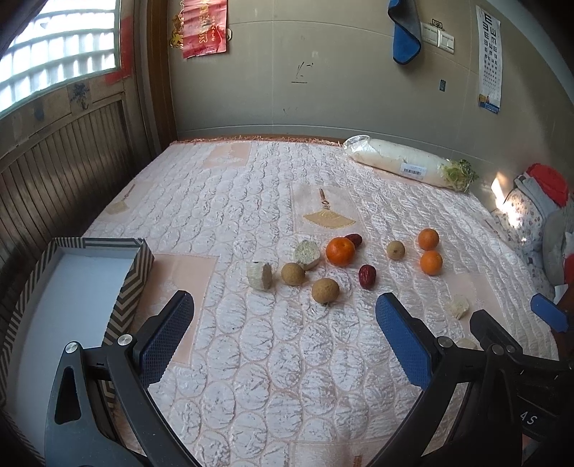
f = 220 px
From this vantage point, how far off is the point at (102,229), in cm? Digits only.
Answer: 28.9
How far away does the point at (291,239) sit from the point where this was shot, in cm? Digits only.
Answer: 28.5
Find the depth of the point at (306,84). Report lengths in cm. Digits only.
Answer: 62.1
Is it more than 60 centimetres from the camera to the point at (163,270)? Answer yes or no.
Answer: No.
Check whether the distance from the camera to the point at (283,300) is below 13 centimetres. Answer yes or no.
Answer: No.
